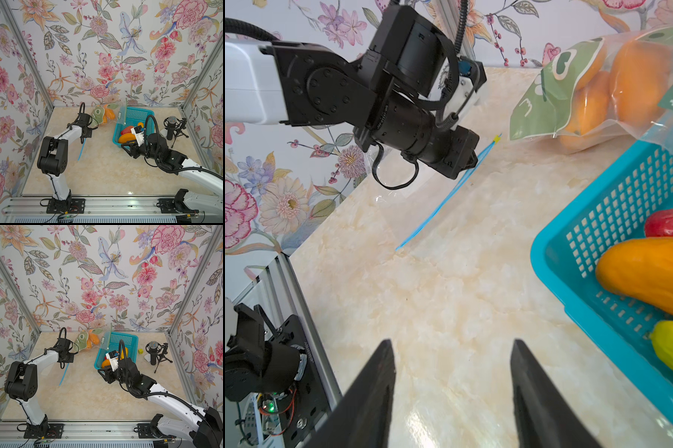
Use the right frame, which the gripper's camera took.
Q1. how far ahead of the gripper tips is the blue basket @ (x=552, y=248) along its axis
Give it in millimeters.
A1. About 148 mm

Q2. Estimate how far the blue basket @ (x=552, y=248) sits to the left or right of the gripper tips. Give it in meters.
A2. Right: 0.09 m

